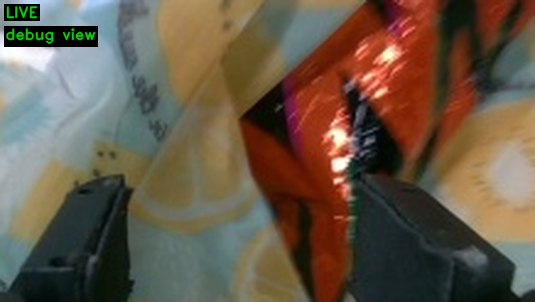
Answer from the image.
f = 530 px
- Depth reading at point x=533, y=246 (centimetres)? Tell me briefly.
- The picture puts point x=533, y=246 at a depth of 18.6 centimeters.
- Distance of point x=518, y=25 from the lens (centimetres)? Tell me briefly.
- The distance between the lens and point x=518, y=25 is 19.9 centimeters.
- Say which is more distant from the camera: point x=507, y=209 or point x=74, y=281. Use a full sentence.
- Given point x=507, y=209 and point x=74, y=281, the farther one from the lens is point x=507, y=209.
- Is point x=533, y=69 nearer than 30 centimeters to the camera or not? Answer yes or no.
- yes
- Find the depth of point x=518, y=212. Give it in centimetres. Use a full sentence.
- From the viewpoint of this photo, point x=518, y=212 is 19.0 centimeters away.
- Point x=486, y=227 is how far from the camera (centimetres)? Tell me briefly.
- Point x=486, y=227 is at a depth of 19.0 centimeters.
